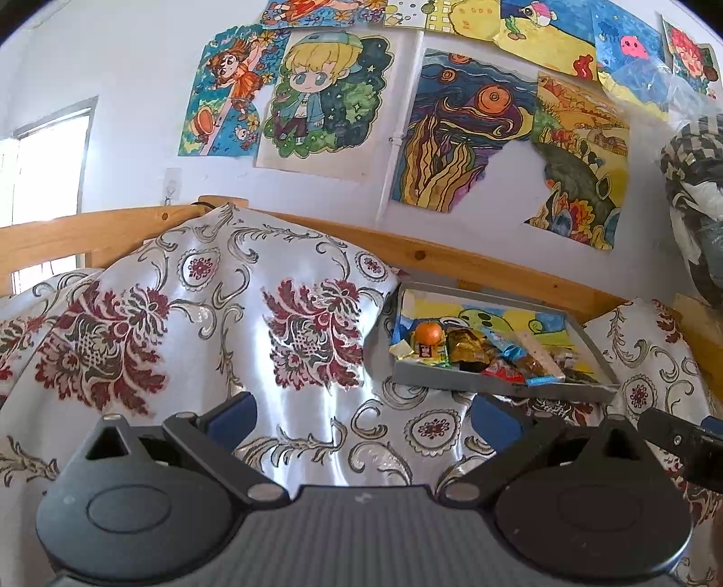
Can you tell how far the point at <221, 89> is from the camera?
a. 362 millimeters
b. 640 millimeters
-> b
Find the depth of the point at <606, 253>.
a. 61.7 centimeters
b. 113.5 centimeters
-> a
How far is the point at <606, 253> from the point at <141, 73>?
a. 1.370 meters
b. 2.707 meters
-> a
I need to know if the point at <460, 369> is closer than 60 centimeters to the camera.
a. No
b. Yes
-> b
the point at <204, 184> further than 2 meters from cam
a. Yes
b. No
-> b
